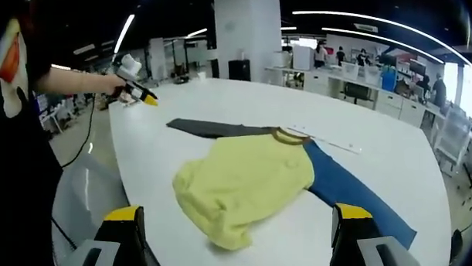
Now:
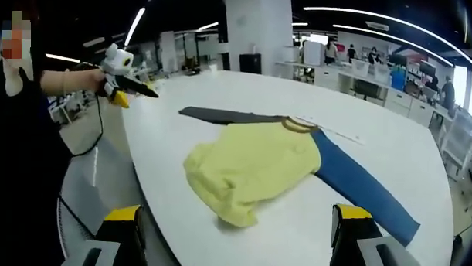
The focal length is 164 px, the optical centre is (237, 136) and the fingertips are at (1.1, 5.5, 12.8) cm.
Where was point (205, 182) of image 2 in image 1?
[196, 203]
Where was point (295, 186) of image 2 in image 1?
[288, 204]
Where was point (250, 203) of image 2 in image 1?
[243, 225]
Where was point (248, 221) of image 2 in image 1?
[241, 244]
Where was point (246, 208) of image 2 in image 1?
[239, 230]
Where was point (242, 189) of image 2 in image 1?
[234, 211]
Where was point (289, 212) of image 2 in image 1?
[283, 231]
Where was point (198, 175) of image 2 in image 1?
[187, 195]
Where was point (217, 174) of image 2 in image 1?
[207, 194]
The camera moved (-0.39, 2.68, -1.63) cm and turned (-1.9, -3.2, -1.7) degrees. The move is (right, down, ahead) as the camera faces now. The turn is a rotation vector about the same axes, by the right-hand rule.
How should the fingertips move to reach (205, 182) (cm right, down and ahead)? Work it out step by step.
In image 1: (196, 203)
Lens distortion: too large to triangulate
Depth by eye ≈ 32.8 cm
Right of the camera ≈ -6.6 cm
Down from the camera ≈ 9.7 cm
From the fingertips = (right, down, depth) − fingertips = (-6.6, 9.7, 32.8) − (1.1, 5.5, 12.8) = (-7.7, 4.2, 20.0) cm
Between the fingers? no
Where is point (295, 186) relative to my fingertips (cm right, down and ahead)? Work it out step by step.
In image 1: (288, 204)
Lens distortion: too large to triangulate
Depth by eye ≈ 31.8 cm
Right of the camera ≈ 12.1 cm
Down from the camera ≈ 10.6 cm
From the fingertips = (right, down, depth) − fingertips = (12.1, 10.6, 31.8) − (1.1, 5.5, 12.8) = (11.0, 5.1, 19.0) cm
Between the fingers? no
